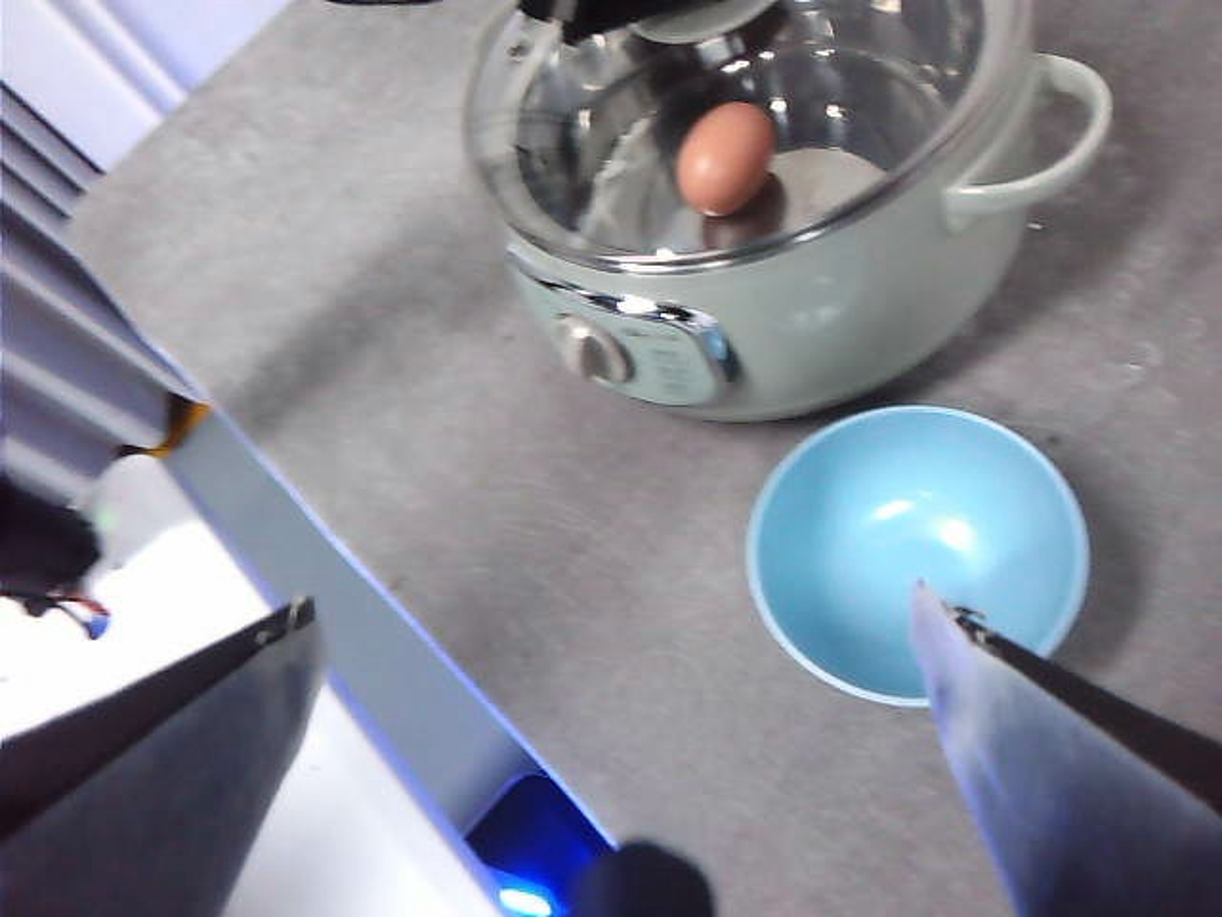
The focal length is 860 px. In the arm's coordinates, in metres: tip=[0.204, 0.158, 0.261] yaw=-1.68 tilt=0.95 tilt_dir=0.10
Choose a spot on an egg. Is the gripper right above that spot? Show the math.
Egg: pixel (726, 157)
Going straight down, the gripper lands at: (797, 843)
Error right in the picture ≈ 0.005 m, ignoring height (the point only appears left of the landing spot because of the viewpoint)
Error up in the picture ≈ 0.283 m
Picture right, in the arm's axes = (cos(yaw), sin(yaw)) = (cos(-1.68), sin(-1.68)) = (-0.109, -0.994)
Picture up, in the arm's axes = (-sin(yaw), cos(yaw)) = (0.994, -0.109)
Move = error right * picture right + error up * picture up = 0.005 * (-0.109, -0.994) + 0.283 * (0.994, -0.109) = (0.281, -0.036) m
Goal = tip + move = (0.204, 0.158) + (0.281, -0.036) = (0.485, 0.122) m
Distance to move = sqrt(0.281^2 + (-0.036)^2) = 0.283 m
Lined up (within 0.02 m)? 0.283 >= 0.02, so no
